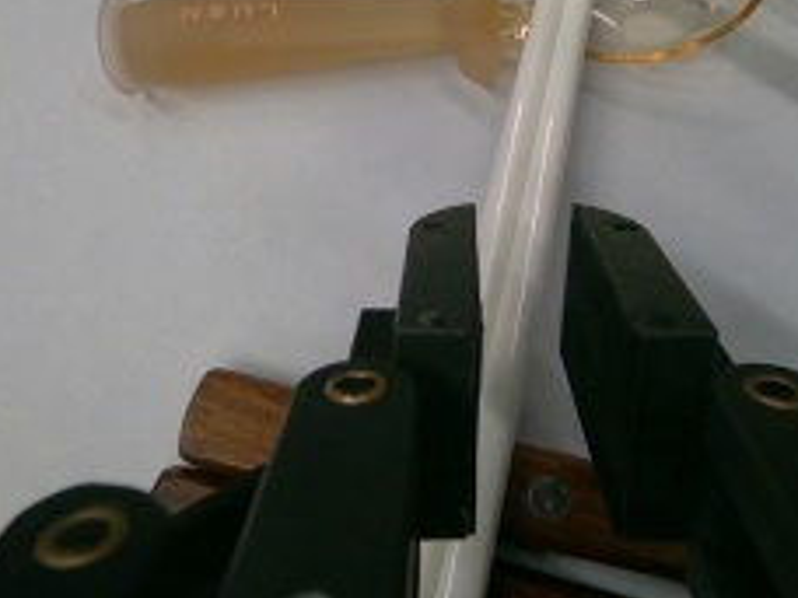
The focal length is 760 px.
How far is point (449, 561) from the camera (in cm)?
8.8
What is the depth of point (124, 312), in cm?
14.4
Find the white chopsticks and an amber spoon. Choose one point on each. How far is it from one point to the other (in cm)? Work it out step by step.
White chopsticks: at (544, 124), depth: about 13.8 cm
Amber spoon: at (404, 22), depth: about 14.9 cm
Gap in the image plane: about 3.4 cm
Depth gap = 14.9 - 13.8 = 1.1 cm
Total distance = sqrt(gap in the image plane^2 + depth gap^2) = sqrt(3.4^2 + 1.1^2) = 3.6 cm
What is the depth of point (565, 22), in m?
0.15
